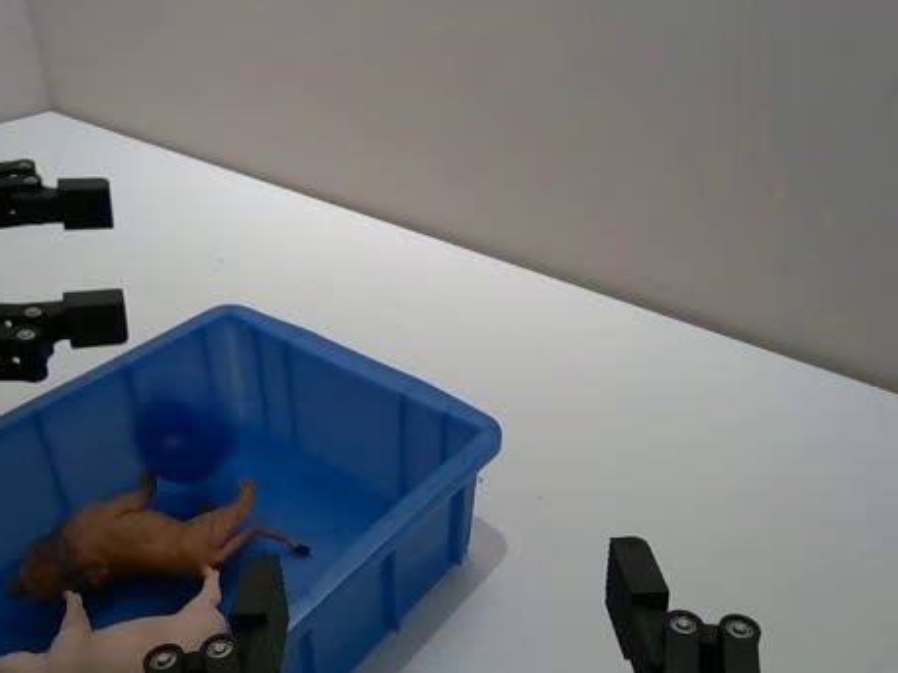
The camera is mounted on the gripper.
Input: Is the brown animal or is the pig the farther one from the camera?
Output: the brown animal
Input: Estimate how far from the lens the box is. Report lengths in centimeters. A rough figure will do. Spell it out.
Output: thirty-seven centimetres
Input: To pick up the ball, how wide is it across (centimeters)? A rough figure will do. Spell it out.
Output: five centimetres
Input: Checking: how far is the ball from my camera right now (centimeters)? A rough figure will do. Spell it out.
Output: thirty-seven centimetres
